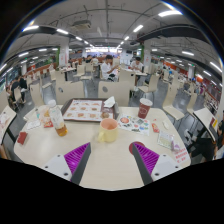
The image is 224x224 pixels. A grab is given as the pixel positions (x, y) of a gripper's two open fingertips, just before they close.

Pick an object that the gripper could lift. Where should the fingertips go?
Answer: [[170, 147], [179, 149]]

